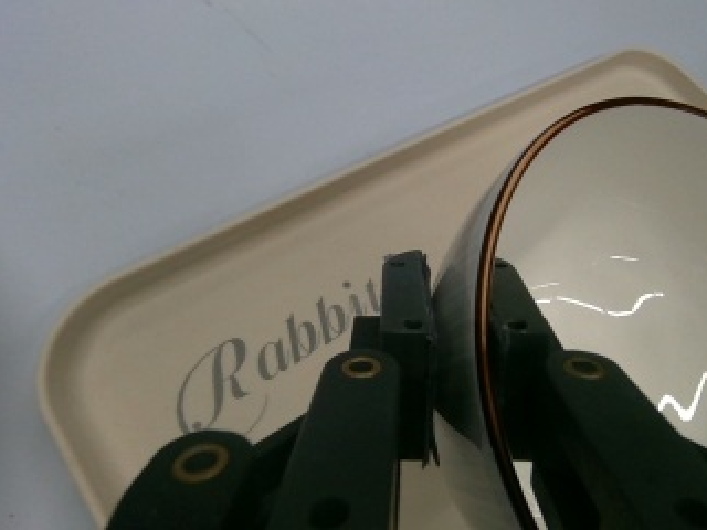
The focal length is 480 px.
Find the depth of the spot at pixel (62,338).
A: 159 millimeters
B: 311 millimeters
A
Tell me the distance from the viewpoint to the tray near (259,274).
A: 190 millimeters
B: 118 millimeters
A
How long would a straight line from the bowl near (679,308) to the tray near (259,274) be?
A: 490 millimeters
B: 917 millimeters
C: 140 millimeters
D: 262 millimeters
C
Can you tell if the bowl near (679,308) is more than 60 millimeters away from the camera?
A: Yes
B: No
A
